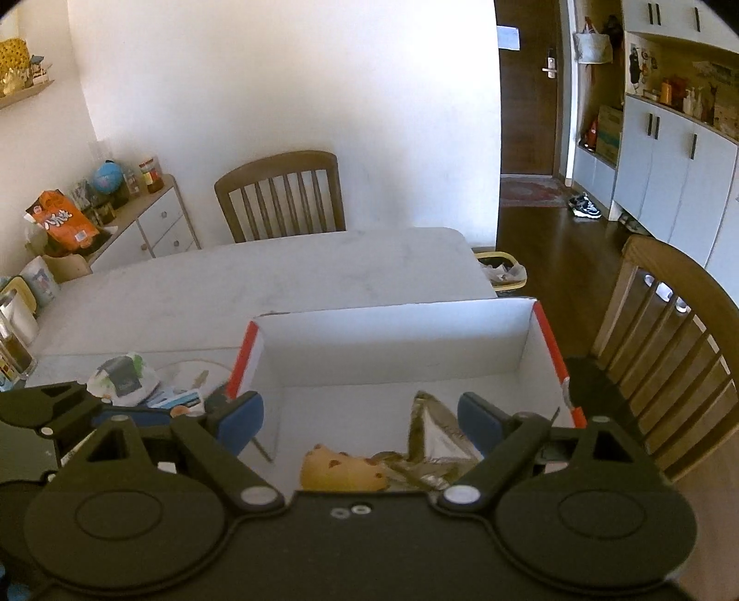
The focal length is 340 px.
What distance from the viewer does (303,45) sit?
0.876 metres

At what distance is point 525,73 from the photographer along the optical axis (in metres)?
2.045

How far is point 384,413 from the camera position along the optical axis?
35.5cm

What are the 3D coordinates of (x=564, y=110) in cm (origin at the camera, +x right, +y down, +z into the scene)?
(170.0, -171.5, 213.3)

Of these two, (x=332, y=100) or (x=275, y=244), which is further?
(x=332, y=100)

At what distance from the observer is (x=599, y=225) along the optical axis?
2020 mm

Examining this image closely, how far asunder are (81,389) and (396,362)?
0.964ft

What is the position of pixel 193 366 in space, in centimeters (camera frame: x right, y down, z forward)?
(-24.1, 7.4, 44.6)

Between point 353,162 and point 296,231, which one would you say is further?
point 296,231

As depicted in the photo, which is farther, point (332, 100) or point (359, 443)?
point (332, 100)

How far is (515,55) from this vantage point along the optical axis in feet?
6.396

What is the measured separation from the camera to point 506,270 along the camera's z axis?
1.287 m

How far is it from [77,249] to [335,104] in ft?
3.189

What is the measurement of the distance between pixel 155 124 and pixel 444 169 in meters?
1.163

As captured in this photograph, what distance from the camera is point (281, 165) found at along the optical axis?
1128 millimetres

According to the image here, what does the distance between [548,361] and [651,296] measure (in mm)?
528

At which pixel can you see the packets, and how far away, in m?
(124, 377), 0.390 m

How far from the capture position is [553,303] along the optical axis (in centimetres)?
153.2
